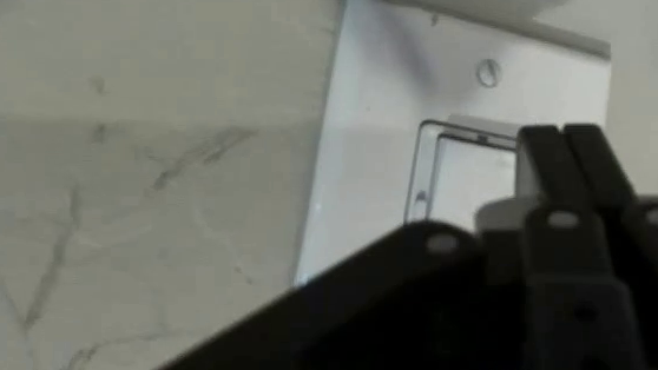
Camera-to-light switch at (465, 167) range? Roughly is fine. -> 9 in.
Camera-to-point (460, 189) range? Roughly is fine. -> 9 in.
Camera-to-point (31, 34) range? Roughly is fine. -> 7 in.
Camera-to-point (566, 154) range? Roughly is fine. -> 6 in.
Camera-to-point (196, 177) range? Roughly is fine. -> 8 in.
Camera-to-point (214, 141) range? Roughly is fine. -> 8 in.
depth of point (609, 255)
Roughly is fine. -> 5 in.
